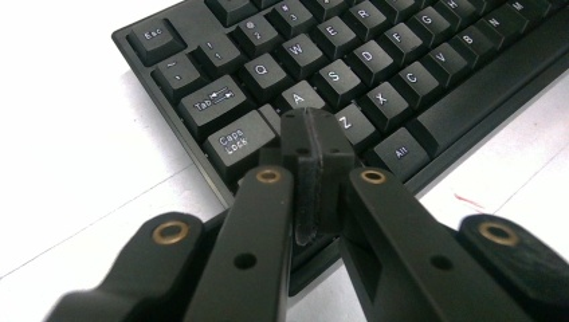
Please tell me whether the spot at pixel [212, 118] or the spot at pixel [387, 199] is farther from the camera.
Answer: spot at pixel [212, 118]
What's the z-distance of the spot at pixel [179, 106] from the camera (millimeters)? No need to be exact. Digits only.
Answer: 111
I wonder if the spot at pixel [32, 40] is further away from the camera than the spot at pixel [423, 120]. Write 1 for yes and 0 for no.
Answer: 1
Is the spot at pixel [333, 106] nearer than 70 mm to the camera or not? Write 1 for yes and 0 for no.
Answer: 0
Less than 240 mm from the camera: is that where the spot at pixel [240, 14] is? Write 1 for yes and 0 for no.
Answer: 1
